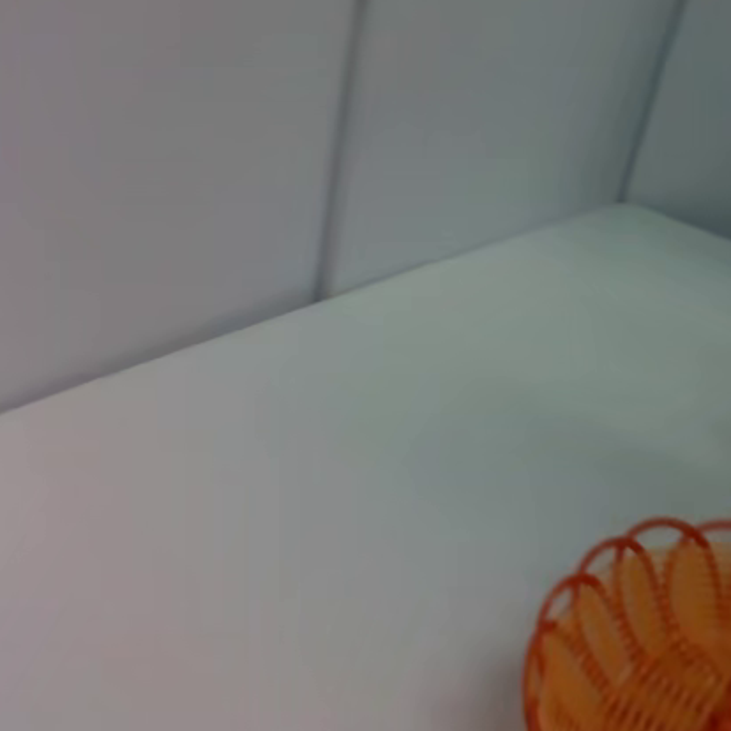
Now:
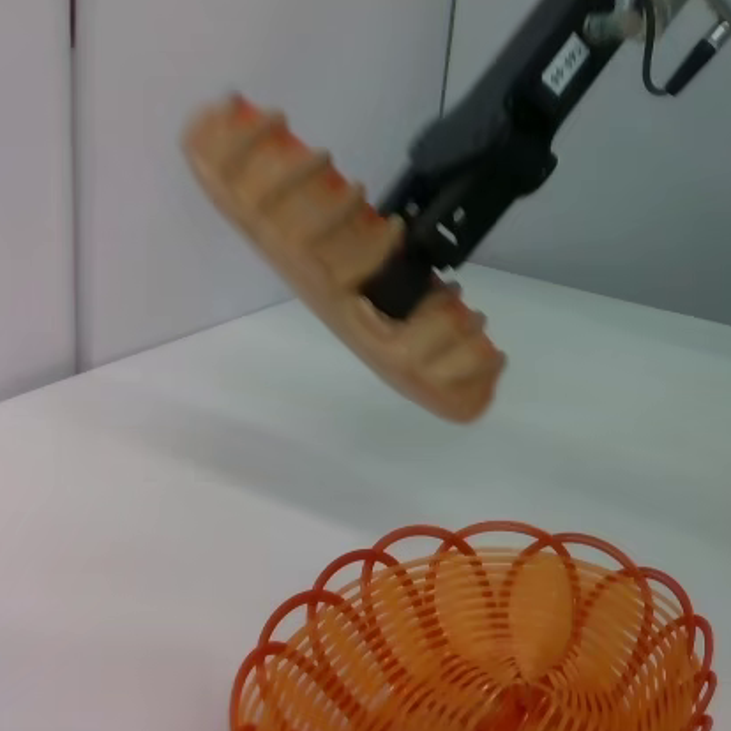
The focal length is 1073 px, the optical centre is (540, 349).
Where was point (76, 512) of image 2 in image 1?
[332, 447]
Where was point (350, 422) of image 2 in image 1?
[560, 379]
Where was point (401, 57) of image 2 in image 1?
[624, 5]
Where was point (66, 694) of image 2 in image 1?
[346, 627]
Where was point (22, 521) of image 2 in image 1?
[287, 451]
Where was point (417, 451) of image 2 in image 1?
[624, 416]
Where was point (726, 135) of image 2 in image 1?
out of view
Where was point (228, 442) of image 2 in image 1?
[454, 388]
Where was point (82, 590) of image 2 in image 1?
[347, 526]
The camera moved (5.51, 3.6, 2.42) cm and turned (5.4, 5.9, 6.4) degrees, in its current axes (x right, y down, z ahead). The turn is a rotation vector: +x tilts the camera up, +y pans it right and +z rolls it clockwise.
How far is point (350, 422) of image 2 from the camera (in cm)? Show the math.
In image 1: (560, 379)
Lens distortion: small
Corrected for the turn = (560, 379) rotated by (-5.4, -5.9, -6.4) degrees = (458, 485)
Disparity in x = 458 - 350 = 108 px
Pixels from centre = 458 - 540 = -82 px
Depth = (focal length · move right - pixels from centre · move ahead) / disparity = (1073 · 5.51 - (-82) · 2.42) / 108 = (5912.23 - (-198.44)) / 108 = 6110.67 / 108 = 56.6 cm
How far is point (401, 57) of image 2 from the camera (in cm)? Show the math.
In image 1: (624, 5)
Lens distortion: small
Corrected for the turn = (624, 5) rotated by (-5.4, -5.9, -6.4) degrees = (480, 113)
Disparity in x = 480 - 401 = 79 px
Pixels from centre = 480 - 540 = -60 px
Depth = (focal length · move right - pixels from centre · move ahead) / disparity = (1073 · 5.51 - (-60) · 2.42) / 79 = (5912.23 - (-145.2)) / 79 = 6057.43 / 79 = 76.7 cm
